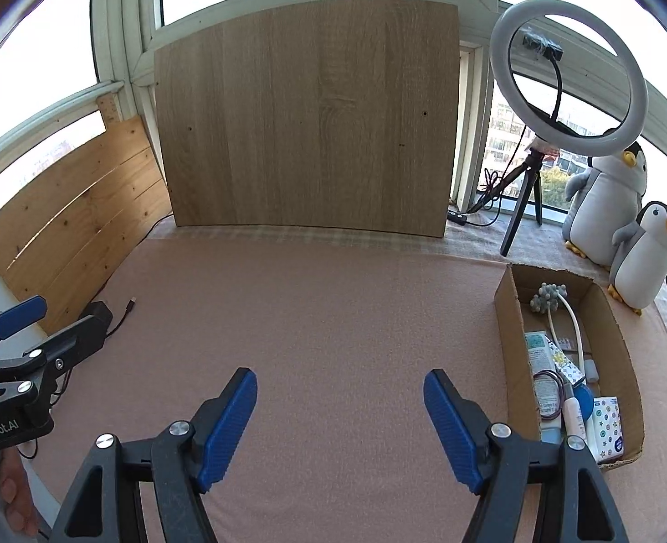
The surface at (x=360, y=361) is at a depth of 27.9 centimetres.
The brown cardboard box near (x=515, y=348) is at a depth of 23.2 centimetres.
The white handle near (x=577, y=331) is at a depth of 21.7 centimetres.
The surface at (x=305, y=283) is at a depth of 37.1 centimetres.
The surface at (x=159, y=179) is at a depth of 54.0 centimetres.
The surface at (x=413, y=423) is at a depth of 22.4 centimetres.
The scene depth at the surface at (x=561, y=284) is 28.2 centimetres.
